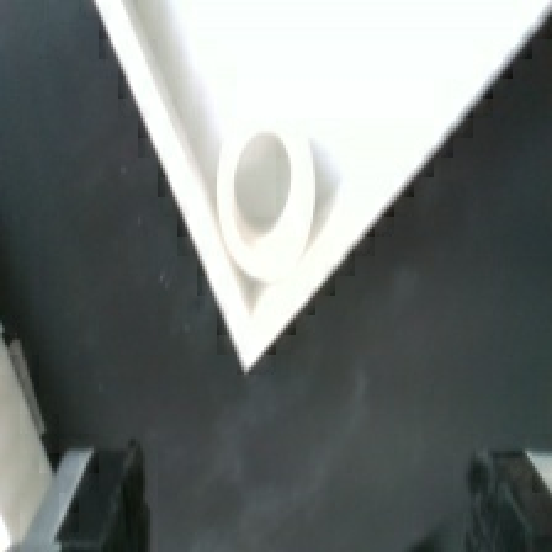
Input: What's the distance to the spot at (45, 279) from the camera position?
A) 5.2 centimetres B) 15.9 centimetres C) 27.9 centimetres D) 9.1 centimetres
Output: B
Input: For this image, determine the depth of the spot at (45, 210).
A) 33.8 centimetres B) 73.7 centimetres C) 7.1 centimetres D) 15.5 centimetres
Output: D
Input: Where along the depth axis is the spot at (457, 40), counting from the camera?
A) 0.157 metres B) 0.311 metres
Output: A
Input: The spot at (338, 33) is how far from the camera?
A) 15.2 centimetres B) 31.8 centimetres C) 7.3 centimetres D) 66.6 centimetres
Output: A
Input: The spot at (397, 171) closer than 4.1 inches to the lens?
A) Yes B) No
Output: B
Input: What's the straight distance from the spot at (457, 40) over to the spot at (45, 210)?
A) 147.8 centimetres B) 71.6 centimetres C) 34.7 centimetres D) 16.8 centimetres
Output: D
